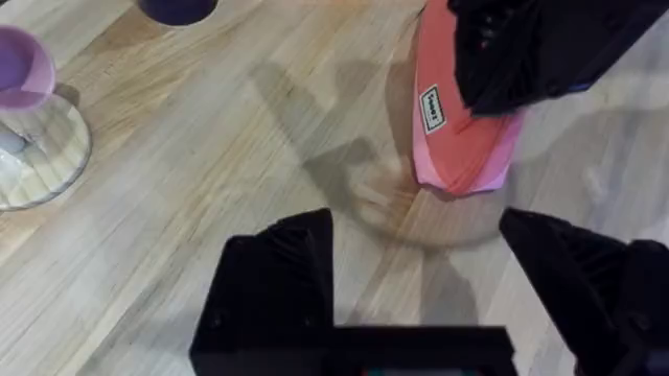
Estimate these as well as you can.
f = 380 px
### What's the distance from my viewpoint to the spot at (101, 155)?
0.305 metres, roughly.

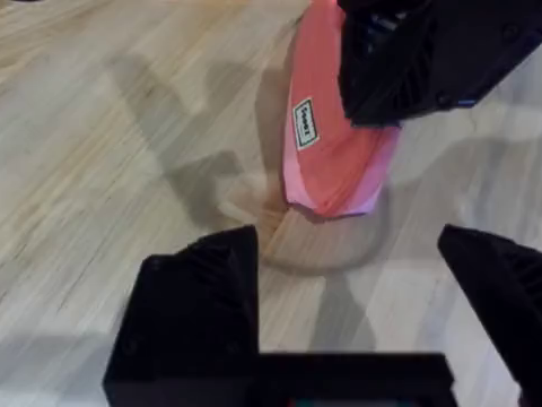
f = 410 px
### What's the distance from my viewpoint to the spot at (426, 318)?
0.334 metres, roughly.

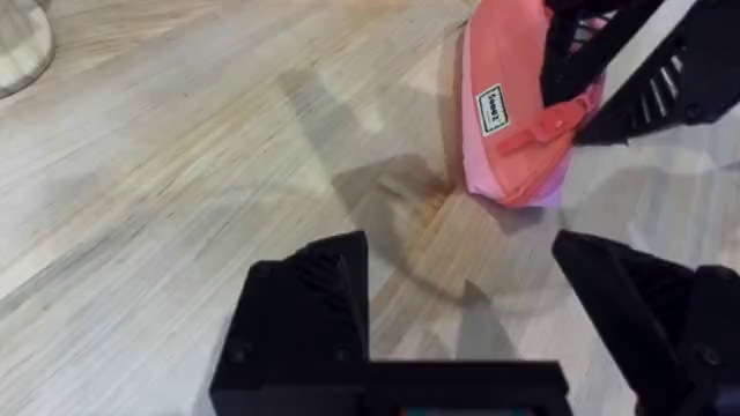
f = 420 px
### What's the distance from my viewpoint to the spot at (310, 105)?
0.307 metres, roughly.

